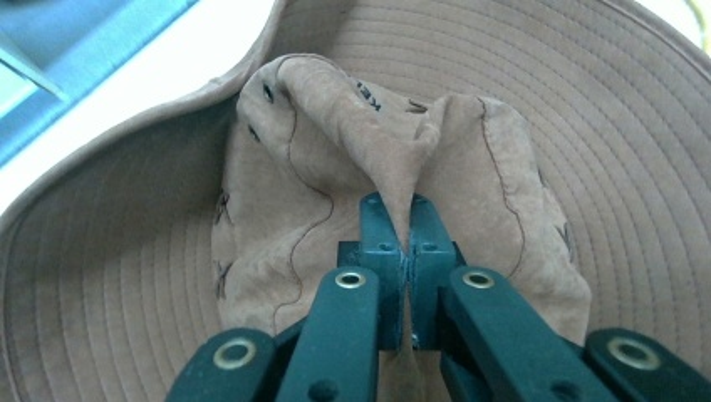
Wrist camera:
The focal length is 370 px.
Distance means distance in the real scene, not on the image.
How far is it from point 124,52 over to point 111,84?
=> roughly 1072 millimeters
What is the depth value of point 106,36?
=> roughly 1256 millimeters
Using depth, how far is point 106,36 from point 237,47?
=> roughly 1237 millimeters
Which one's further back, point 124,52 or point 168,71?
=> point 124,52
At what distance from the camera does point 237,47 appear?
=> roughly 365 millimeters
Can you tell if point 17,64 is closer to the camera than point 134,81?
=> no
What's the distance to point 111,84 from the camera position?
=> roughly 364 millimeters
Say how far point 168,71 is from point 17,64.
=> roughly 1136 millimeters
